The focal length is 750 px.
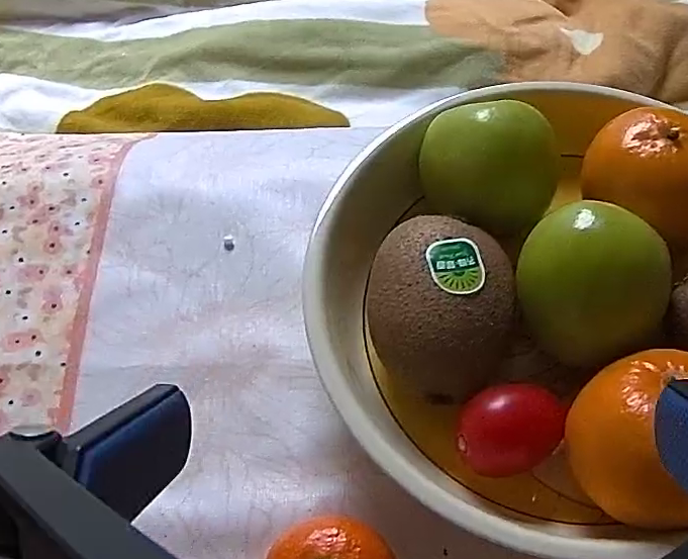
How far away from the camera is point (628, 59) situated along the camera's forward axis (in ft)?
2.03

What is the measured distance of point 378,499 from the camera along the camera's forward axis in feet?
0.80

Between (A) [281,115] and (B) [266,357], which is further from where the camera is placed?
(A) [281,115]

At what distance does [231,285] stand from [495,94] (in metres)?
0.13

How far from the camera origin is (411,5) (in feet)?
2.17

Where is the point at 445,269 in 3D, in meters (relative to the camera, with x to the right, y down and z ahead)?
(0.032, -0.003, 0.241)

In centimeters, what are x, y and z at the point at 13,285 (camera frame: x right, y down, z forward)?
(-14.1, 0.5, 30.1)

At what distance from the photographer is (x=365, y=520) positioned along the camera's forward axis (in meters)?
0.24

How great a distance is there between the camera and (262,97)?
0.62 m

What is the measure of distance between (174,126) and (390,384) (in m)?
0.42

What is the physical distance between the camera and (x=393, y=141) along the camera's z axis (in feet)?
0.95

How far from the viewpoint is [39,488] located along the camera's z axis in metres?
0.09

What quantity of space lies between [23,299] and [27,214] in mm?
46

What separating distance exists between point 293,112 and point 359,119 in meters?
0.06

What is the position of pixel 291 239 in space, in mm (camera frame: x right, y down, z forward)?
(-22, -16, 310)

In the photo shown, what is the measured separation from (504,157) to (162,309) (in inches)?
5.67

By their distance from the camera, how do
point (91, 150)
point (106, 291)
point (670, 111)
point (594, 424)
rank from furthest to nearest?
1. point (91, 150)
2. point (106, 291)
3. point (670, 111)
4. point (594, 424)

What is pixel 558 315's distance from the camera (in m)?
0.24

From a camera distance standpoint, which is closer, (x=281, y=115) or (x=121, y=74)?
(x=281, y=115)

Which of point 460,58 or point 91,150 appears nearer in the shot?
point 91,150

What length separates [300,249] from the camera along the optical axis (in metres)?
0.31

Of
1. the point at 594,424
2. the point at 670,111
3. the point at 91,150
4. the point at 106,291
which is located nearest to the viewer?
the point at 594,424

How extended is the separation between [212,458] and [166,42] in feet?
1.71
